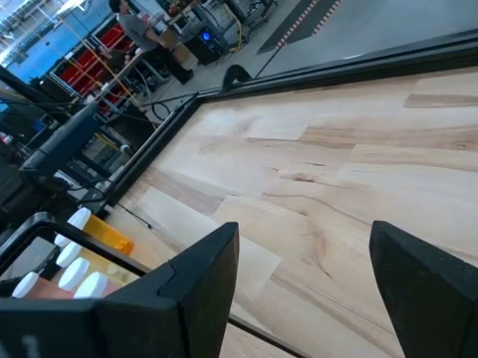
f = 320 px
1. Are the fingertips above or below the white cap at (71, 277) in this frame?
Above
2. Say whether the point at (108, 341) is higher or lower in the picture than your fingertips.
Lower
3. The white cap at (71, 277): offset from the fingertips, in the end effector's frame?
Left: 173 mm, down: 107 mm, forward: 116 mm
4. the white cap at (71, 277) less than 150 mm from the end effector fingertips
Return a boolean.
False
